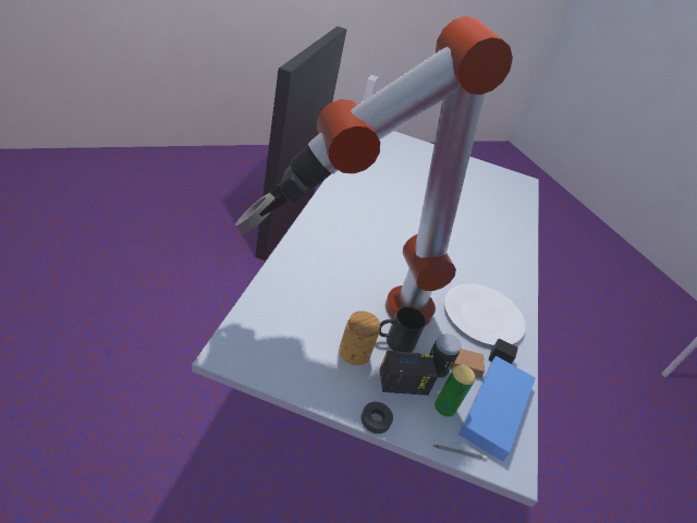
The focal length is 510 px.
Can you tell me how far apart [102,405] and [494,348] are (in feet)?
4.48

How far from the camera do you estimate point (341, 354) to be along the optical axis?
124.9 cm

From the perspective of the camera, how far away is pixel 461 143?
1045 millimetres

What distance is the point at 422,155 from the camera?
218.0 cm

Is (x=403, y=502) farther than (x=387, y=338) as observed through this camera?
Yes

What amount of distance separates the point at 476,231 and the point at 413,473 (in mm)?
904

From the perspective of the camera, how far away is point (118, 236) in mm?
2467

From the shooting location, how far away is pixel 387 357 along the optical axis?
120.0 centimetres

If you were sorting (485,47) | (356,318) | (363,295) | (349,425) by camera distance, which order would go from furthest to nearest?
1. (363,295)
2. (356,318)
3. (349,425)
4. (485,47)

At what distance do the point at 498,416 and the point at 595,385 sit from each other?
57.99 inches

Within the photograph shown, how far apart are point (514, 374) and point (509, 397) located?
0.08 metres

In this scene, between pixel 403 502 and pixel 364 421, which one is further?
pixel 403 502

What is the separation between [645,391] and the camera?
2.42 meters

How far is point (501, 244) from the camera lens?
1788 mm

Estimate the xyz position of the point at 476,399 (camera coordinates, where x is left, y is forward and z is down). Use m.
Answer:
(-0.300, 1.200, 0.323)

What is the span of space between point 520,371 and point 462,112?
0.68 m

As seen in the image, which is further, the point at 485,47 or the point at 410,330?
the point at 410,330

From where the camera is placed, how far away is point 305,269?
1475mm

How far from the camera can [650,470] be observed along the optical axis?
2.09m

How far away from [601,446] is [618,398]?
1.064 feet

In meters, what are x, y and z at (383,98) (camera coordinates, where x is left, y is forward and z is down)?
(-0.067, 0.970, -0.309)

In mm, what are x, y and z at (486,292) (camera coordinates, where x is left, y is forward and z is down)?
(-417, 1550, 94)

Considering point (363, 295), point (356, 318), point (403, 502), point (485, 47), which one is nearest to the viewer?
point (485, 47)
